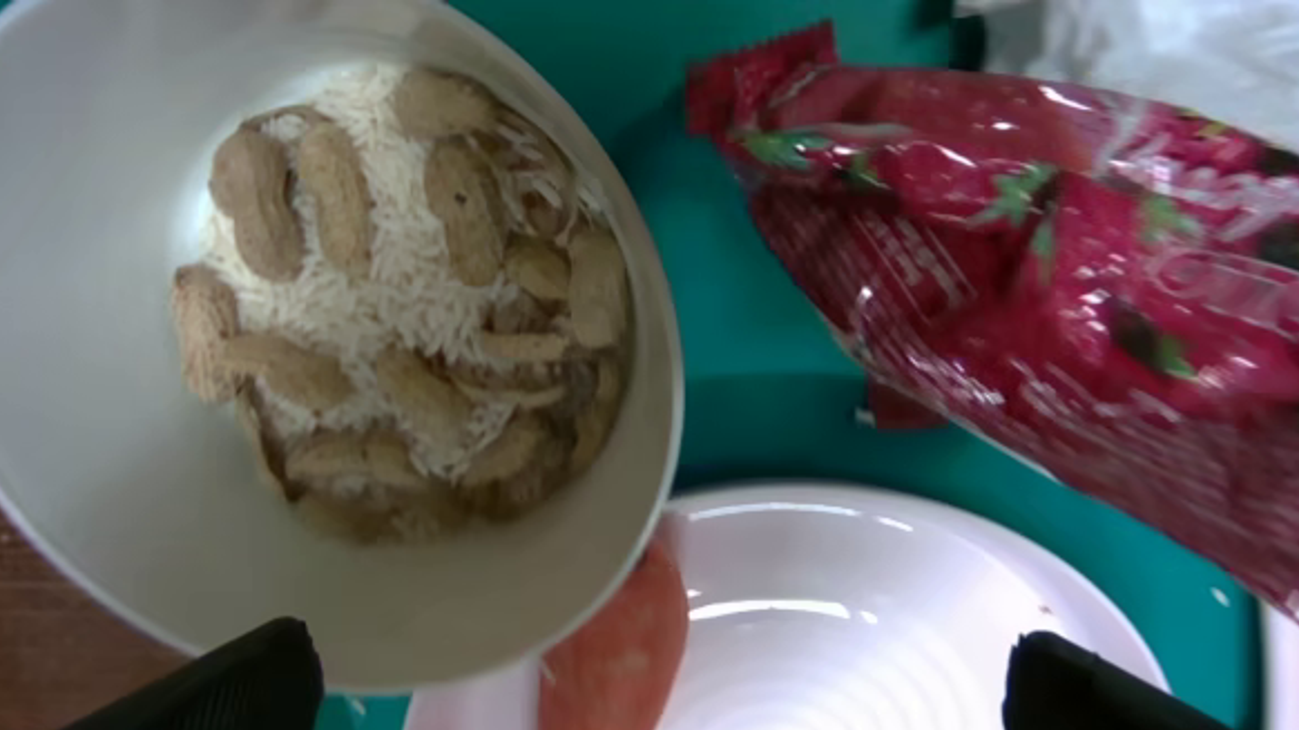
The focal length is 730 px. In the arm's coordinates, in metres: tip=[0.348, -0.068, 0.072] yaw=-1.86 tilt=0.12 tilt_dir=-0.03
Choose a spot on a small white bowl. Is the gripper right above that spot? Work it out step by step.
Small white bowl: at (99, 88)
Going straight down, the gripper lands at: (664, 546)
Offset right in the picture ≈ -0.084 m
Offset up in the picture ≈ 0.071 m
Picture right, in the arm's axes = (cos(yaw), sin(yaw)) = (cos(-1.86), sin(-1.86)) = (-0.285, -0.958)
Picture up, in the arm's axes = (-sin(yaw), cos(yaw)) = (0.958, -0.285)
Move = offset right × picture right + offset up × picture up = -0.084 × (-0.285, -0.958) + 0.071 × (0.958, -0.285) = (0.092, 0.060) m
New position = tip + move = (0.348, -0.068) + (0.092, 0.060) = (0.440, -0.008) m
Distance to move = √(0.092² + 0.060²) = 0.110 m
Lined up (within 0.02 m)? 0.110 ≥ 0.02, so no
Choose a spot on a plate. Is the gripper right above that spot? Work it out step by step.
Plate: at (869, 594)
Going straight down, the gripper lands at: (664, 546)
Offset right in the picture ≈ 0.047 m
Offset up in the picture ≈ -0.036 m
Picture right, in the arm's axes = (cos(yaw), sin(yaw)) = (cos(-1.86), sin(-1.86)) = (-0.285, -0.958)
Picture up, in the arm's axes = (-sin(yaw), cos(yaw)) = (0.958, -0.285)
Move = offset right × picture right + offset up × picture up = 0.047 × (-0.285, -0.958) + (-0.036) × (0.958, -0.285) = (-0.048, -0.035) m
New position = tip + move = (0.348, -0.068) + (-0.048, -0.035) = (0.300, -0.103) m
Distance to move = √((-0.048)² + (-0.035)²) = 0.059 m
Lined up (within 0.02 m)? 0.059 ≥ 0.02, so no
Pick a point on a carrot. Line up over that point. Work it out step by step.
Carrot: at (610, 668)
Going straight down, the gripper lands at: (664, 546)
Offset right in the picture ≈ -0.012 m
Offset up in the picture ≈ -0.035 m
Picture right, in the arm's axes = (cos(yaw), sin(yaw)) = (cos(-1.86), sin(-1.86)) = (-0.285, -0.958)
Picture up, in the arm's axes = (-sin(yaw), cos(yaw)) = (0.958, -0.285)
Move = offset right × picture right + offset up × picture up = -0.012 × (-0.285, -0.958) + (-0.035) × (0.958, -0.285) = (-0.030, 0.021) m
New position = tip + move = (0.348, -0.068) + (-0.030, 0.021) = (0.318, -0.047) m
Distance to move = √((-0.030)² + 0.021²) = 0.037 m
Lined up before moving (within 0.02 m)? 0.037 ≥ 0.02, so no
